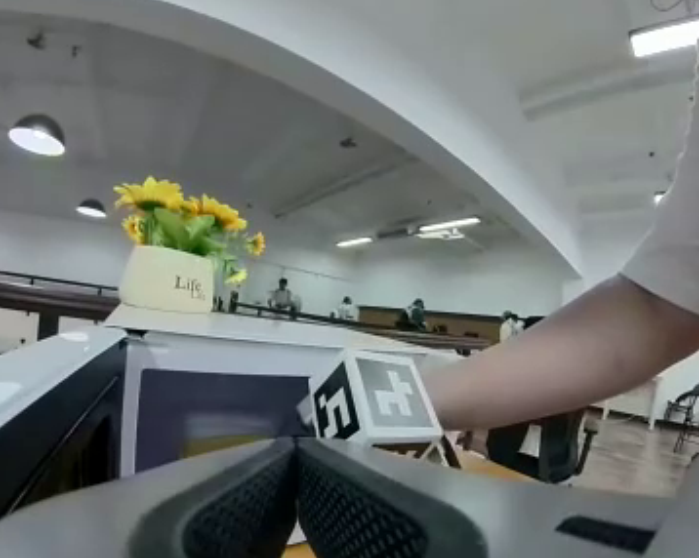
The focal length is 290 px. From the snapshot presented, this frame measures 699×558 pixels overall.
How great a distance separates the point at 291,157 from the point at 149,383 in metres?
4.27

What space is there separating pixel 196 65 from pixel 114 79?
992mm

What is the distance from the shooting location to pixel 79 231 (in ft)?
12.51

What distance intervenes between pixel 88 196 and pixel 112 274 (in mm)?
1448

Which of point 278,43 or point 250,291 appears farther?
point 250,291

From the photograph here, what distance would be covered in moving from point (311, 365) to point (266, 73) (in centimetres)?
143.8

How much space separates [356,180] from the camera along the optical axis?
439.0cm

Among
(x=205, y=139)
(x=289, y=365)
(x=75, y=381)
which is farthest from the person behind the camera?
(x=205, y=139)

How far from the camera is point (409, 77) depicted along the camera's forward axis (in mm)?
1592

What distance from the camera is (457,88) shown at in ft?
6.45

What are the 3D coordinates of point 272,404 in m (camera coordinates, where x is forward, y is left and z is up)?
(0.247, 0.068, -0.115)

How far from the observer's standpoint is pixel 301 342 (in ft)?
0.90

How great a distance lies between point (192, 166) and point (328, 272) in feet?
10.41

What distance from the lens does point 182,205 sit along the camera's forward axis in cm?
35.5

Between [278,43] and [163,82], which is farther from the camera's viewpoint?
[163,82]

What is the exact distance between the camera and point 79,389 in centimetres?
8.0

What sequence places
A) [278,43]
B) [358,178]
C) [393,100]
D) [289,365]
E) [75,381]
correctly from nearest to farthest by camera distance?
[75,381], [289,365], [278,43], [393,100], [358,178]

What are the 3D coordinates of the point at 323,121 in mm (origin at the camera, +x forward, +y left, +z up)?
(3253, 266, 1855)

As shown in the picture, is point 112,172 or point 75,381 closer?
point 75,381

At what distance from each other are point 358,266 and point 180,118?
4.33 metres

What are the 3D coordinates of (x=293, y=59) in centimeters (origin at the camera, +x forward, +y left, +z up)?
(112.4, 21.2, 97.6)

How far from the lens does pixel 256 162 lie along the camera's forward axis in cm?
412.0

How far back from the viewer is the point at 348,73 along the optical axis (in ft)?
4.20
